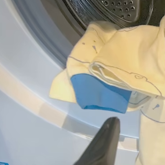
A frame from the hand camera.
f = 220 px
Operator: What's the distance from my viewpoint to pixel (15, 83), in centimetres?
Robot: Its depth is about 31.7 cm.
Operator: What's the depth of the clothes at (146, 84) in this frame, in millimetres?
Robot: It's 231 mm away.
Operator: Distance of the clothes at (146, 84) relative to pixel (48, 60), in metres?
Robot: I get 0.120 m.
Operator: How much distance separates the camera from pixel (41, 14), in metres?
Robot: It's about 0.252 m away.
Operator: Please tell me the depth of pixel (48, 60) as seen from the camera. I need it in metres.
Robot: I'd say 0.286 m.
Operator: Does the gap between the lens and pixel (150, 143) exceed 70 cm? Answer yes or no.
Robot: No
